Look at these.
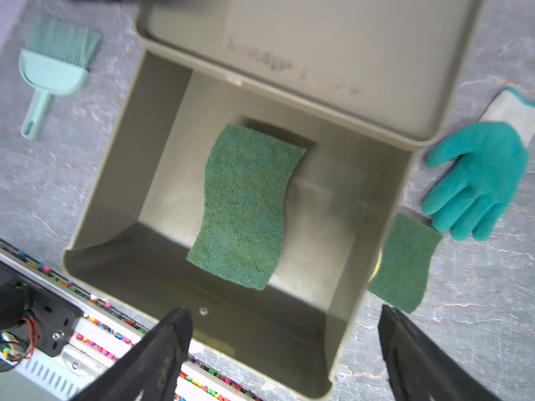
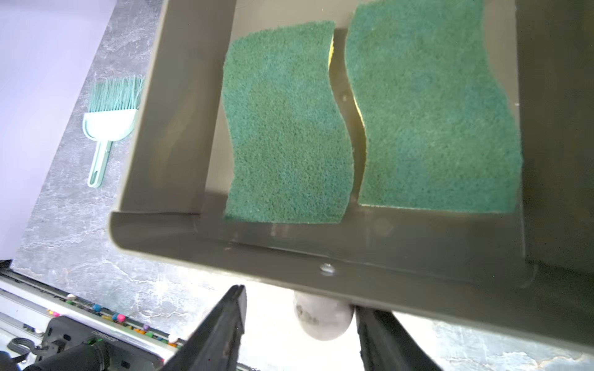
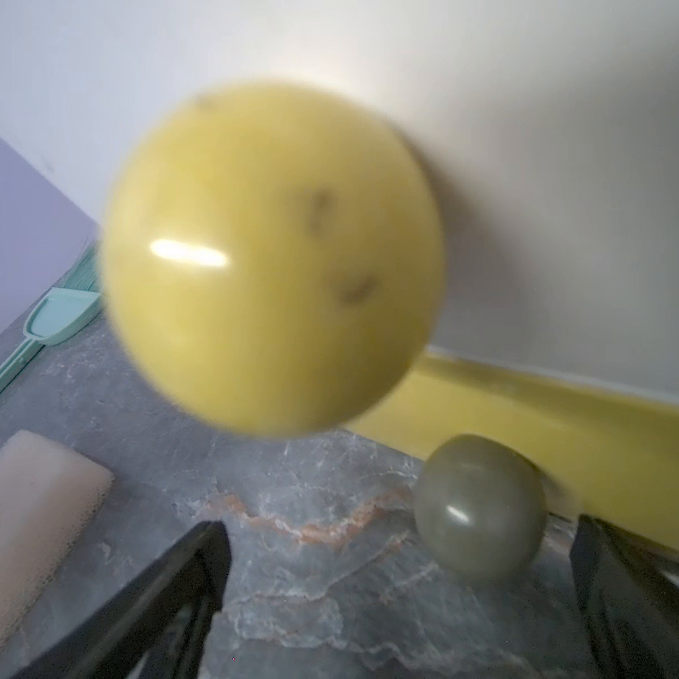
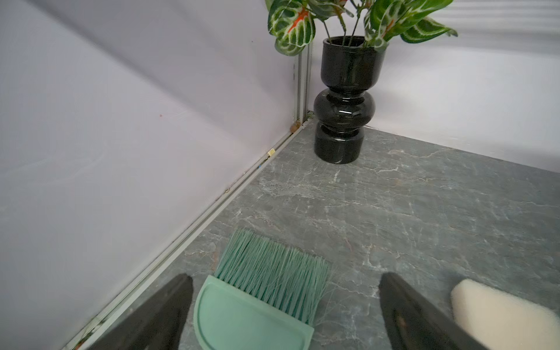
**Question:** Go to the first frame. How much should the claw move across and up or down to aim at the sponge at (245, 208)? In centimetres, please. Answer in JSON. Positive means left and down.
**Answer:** {"left_cm": 3.0, "down_cm": -0.1}

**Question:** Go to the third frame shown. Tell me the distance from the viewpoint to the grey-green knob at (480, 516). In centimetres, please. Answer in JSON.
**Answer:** {"estimate_cm": 7.9}

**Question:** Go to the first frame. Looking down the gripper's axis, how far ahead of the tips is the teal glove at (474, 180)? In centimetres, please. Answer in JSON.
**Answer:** {"estimate_cm": 22.5}

